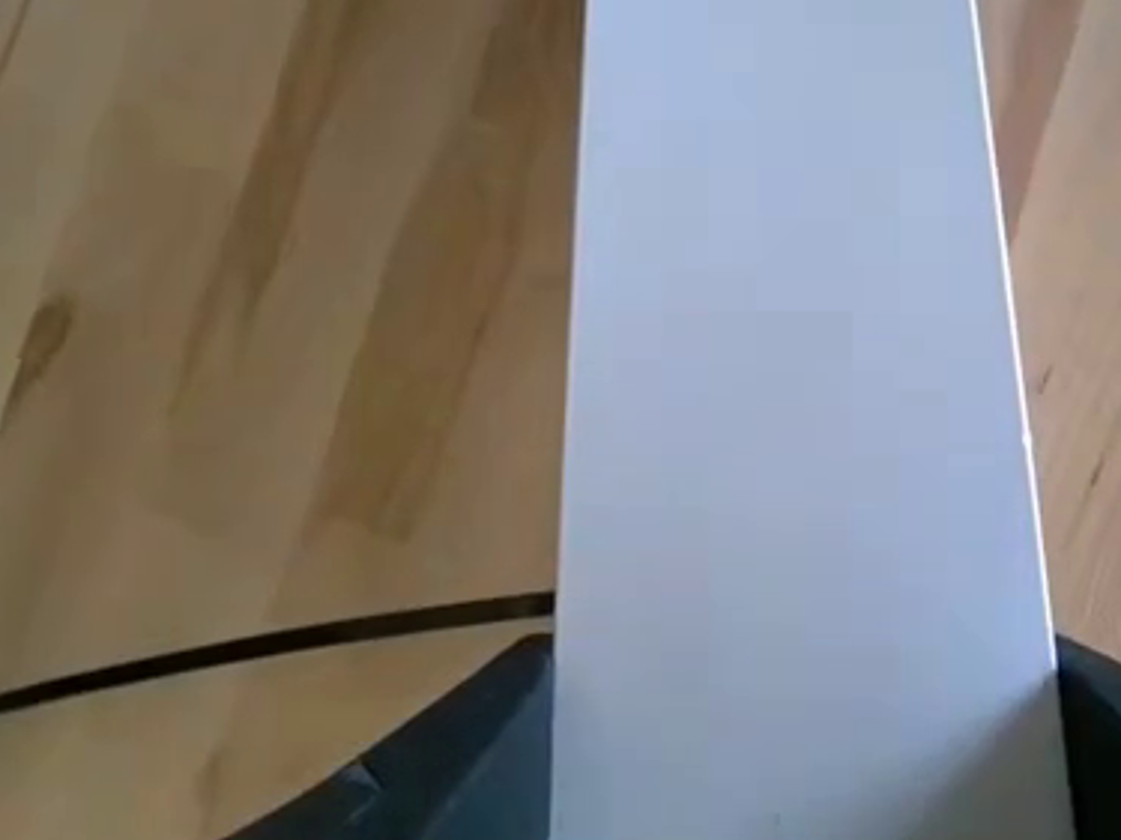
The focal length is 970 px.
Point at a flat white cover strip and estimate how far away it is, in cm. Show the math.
Position in the image: (799, 485)
Opposite edges: (563, 514), (1035, 514)
Size in pixels = 1035 - 563 = 472 px
Actual size ≈ 4.6 cm
Distance = focal length · actual size / size in pixels = 970 · 4.6 / 472 = 9.5 cm
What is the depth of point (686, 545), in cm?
9.4
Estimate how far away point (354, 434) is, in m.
0.219
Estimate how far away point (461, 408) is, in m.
0.215
